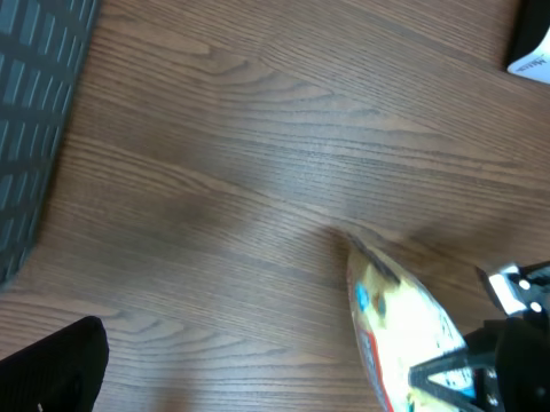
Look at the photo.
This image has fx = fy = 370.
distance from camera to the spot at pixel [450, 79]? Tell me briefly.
The spot at pixel [450, 79] has a depth from the camera of 39.9 centimeters.

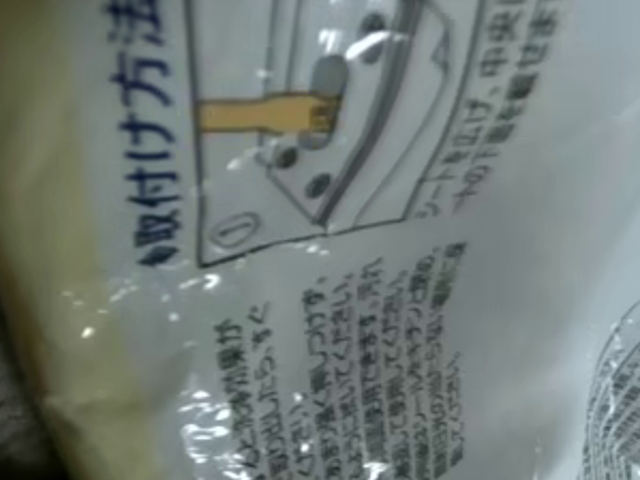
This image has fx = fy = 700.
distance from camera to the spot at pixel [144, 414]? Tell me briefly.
The spot at pixel [144, 414] has a depth from the camera of 7.2 centimeters.

